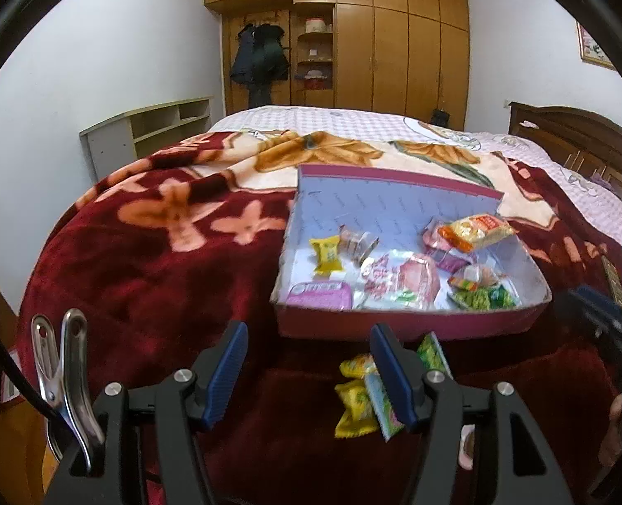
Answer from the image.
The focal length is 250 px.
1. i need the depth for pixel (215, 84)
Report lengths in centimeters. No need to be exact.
Approximately 247 centimeters
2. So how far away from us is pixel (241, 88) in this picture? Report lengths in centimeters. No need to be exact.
Approximately 276 centimeters
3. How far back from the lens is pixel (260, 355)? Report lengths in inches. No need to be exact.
Approximately 7 inches
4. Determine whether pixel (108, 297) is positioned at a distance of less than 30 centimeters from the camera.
Yes
